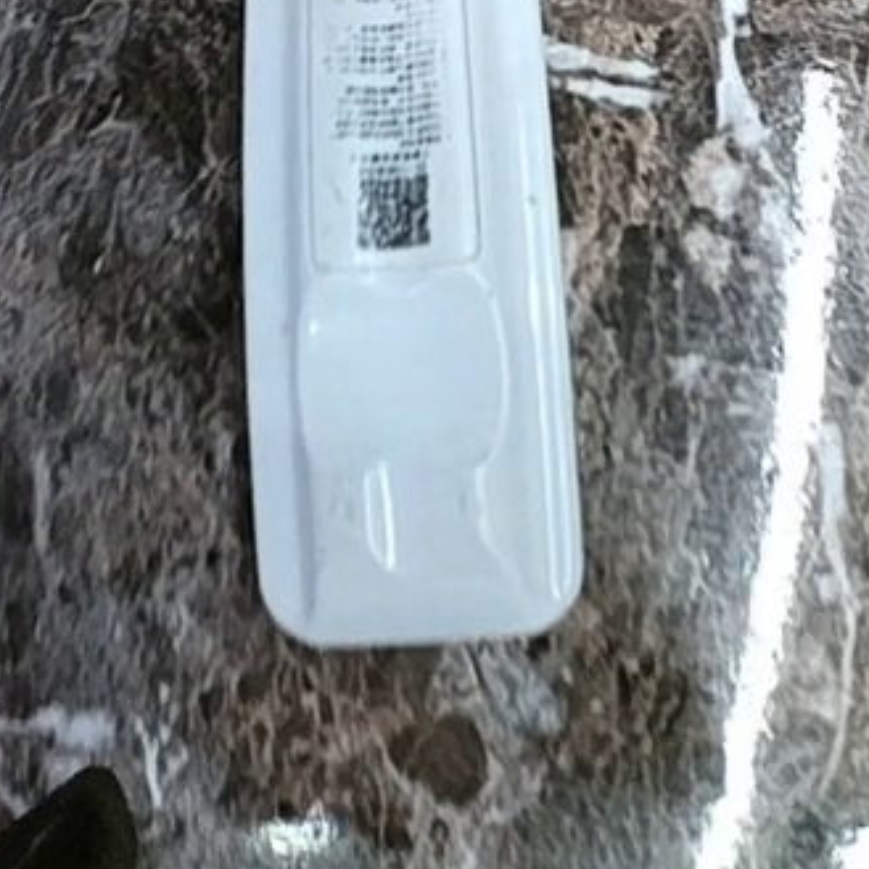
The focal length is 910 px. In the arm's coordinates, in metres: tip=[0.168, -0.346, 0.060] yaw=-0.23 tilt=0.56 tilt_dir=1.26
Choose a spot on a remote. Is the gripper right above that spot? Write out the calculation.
Remote: pixel (408, 249)
Going straight down, the gripper lands at: (500, 712)
Offset right in the picture ~ -0.013 m
Offset up in the picture ~ 0.072 m
Picture right, in the arm's axes = (cos(yaw), sin(yaw)) = (cos(-0.23), sin(-0.23)) = (0.974, -0.228)
Picture up, in the arm's axes = (-sin(yaw), cos(yaw)) = (0.228, 0.974)
Move = offset right * picture right + offset up * picture up = -0.013 * (0.974, -0.228) + 0.072 * (0.228, 0.974) = (0.004, 0.073) m
New position = tip + move = (0.168, -0.346) + (0.004, 0.073) = (0.172, -0.273) m
Distance to move = sqrt(0.004**2 + 0.073**2) = 0.073 m
Lined up (within 0.02 m)? 0.073 >= 0.02, so no
